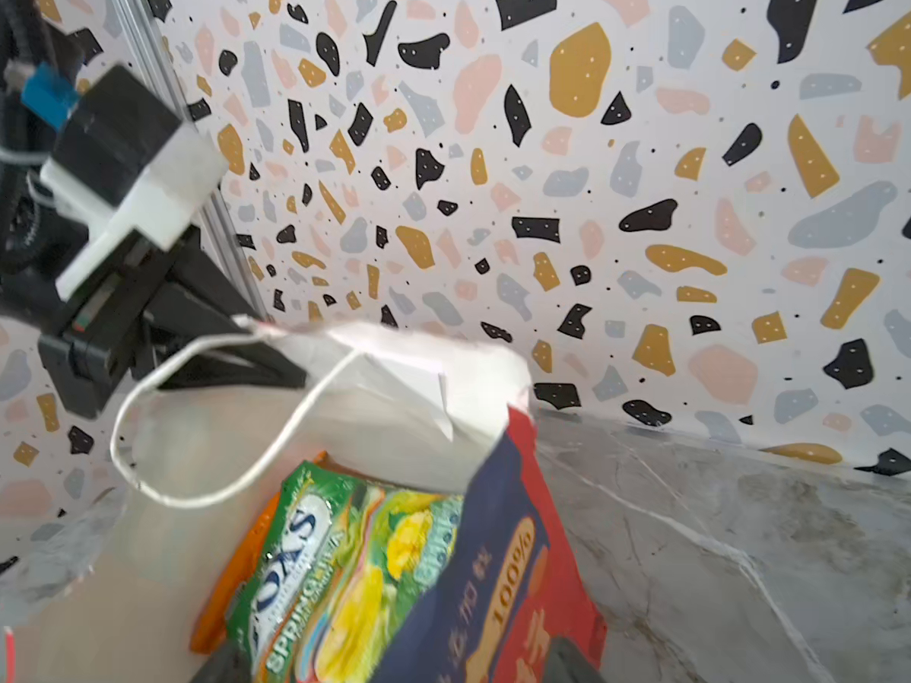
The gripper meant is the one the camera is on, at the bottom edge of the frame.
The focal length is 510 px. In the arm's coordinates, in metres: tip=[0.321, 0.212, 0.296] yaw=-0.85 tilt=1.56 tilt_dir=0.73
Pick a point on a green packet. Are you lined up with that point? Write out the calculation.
Green packet: at (347, 592)
Where the gripper would land, going straight down: below the picture
Offset right in the picture ≈ -0.044 m
Offset up in the picture ≈ 0.108 m
Picture right, in the arm's axes = (cos(yaw), sin(yaw)) = (cos(-0.85), sin(-0.85)) = (0.660, -0.751)
Picture up, in the arm's axes = (-sin(yaw), cos(yaw)) = (0.751, 0.660)
Move = offset right × picture right + offset up × picture up = -0.044 × (0.660, -0.751) + 0.108 × (0.751, 0.660) = (0.052, 0.104) m
New position = tip + move = (0.321, 0.212) + (0.052, 0.104) = (0.373, 0.316) m
Length of the move = √(0.052² + 0.104²) = 0.116 m
Lined up (within 0.02 m)? 0.116 ≥ 0.02, so no
